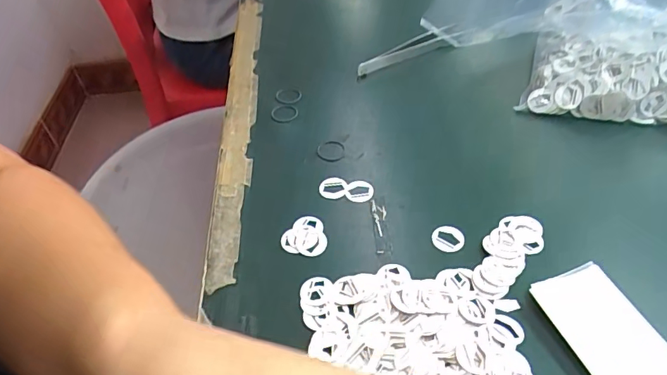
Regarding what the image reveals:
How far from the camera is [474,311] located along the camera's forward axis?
24.7 cm

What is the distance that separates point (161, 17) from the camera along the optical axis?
916 mm

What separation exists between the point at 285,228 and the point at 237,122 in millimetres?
114

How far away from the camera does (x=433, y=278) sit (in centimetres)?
25.9

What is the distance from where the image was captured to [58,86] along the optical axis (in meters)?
1.696

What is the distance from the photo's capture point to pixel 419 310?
24.0 cm

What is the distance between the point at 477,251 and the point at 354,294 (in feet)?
0.253

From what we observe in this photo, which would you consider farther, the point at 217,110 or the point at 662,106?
the point at 217,110

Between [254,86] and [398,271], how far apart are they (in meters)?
0.213

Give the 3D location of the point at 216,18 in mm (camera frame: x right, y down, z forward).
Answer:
(-205, -296, 843)

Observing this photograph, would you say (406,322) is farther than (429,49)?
No

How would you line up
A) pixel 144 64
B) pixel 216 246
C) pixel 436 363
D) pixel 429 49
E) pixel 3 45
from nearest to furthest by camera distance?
pixel 436 363 < pixel 216 246 < pixel 429 49 < pixel 144 64 < pixel 3 45

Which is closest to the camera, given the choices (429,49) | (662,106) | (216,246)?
(216,246)

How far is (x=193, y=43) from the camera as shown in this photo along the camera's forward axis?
0.896 meters

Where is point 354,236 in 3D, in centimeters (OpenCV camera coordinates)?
(1.3, 2.9, 28.5)

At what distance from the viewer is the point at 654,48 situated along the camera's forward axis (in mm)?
345

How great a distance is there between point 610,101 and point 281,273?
25.8 cm

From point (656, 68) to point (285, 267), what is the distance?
0.297 metres

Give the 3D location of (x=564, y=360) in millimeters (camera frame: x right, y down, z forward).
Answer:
(110, 82, 230)

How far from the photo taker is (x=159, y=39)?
953 millimetres

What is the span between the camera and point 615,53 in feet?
1.150

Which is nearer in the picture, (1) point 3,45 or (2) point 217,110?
(2) point 217,110

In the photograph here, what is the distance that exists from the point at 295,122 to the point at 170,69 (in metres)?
0.724
